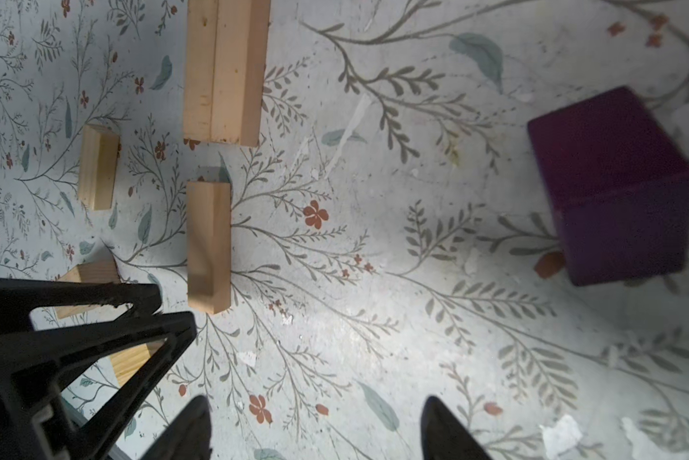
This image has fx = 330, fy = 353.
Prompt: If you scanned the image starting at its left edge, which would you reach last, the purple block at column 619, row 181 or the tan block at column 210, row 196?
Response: the purple block

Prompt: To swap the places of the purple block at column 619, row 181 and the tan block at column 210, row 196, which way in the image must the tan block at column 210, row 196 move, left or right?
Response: right

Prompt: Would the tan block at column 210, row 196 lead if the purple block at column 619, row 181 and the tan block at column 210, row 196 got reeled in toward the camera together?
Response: no

